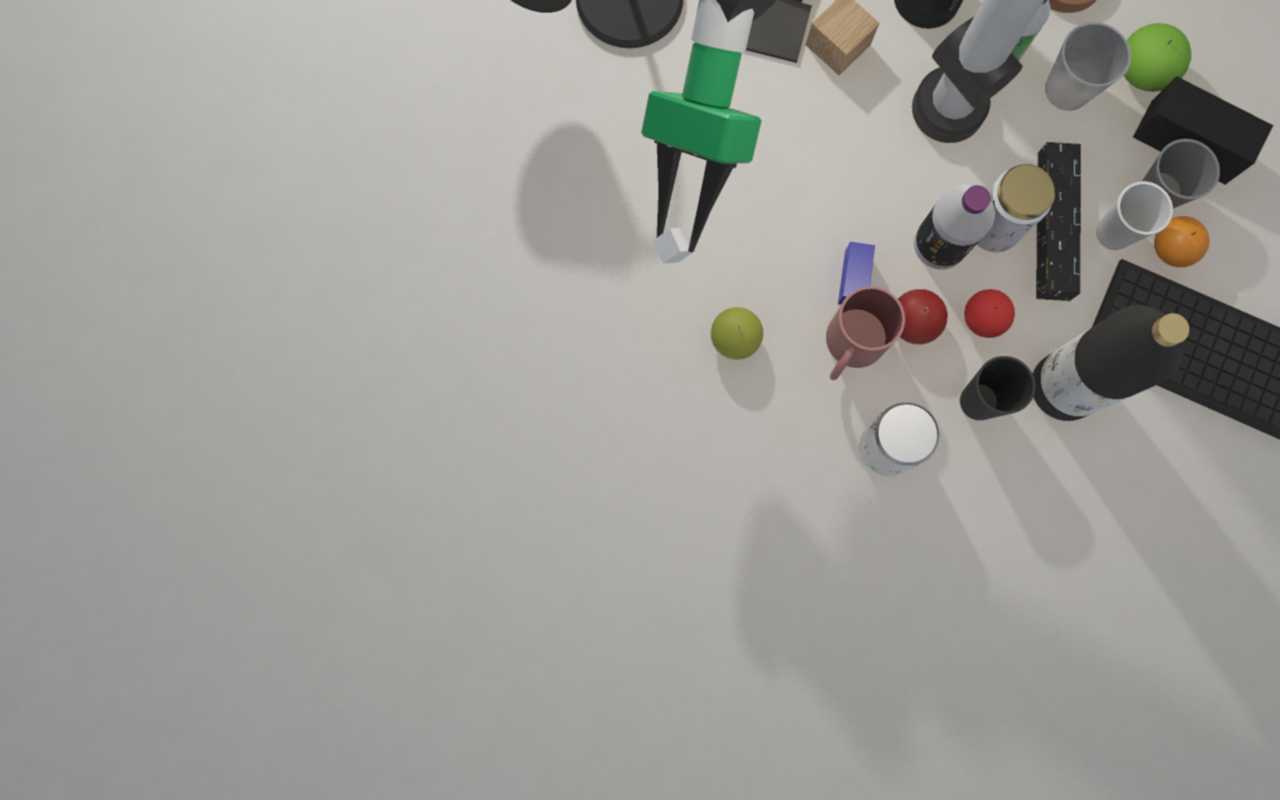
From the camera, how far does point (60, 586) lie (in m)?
1.476

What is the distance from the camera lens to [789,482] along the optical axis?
1499 millimetres

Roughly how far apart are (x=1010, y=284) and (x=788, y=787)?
67.5cm

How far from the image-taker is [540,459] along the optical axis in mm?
1503

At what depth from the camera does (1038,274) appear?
153.4 cm

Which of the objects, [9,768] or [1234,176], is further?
[1234,176]

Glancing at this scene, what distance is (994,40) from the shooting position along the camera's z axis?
1333 mm

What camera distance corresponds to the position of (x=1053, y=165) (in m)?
1.529

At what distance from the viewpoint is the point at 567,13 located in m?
1.605

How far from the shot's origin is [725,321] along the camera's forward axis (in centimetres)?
147.7

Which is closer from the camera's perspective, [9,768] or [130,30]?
[9,768]

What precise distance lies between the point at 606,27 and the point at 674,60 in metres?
0.097

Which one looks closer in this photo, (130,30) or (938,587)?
(938,587)

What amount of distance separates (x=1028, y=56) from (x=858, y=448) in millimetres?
566

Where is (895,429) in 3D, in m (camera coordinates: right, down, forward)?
(0.291, 0.034, 1.399)

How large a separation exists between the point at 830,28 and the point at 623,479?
62.1cm

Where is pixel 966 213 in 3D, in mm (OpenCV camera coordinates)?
(373, -213, 1399)

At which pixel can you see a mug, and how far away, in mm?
(865, 326), 1528 mm
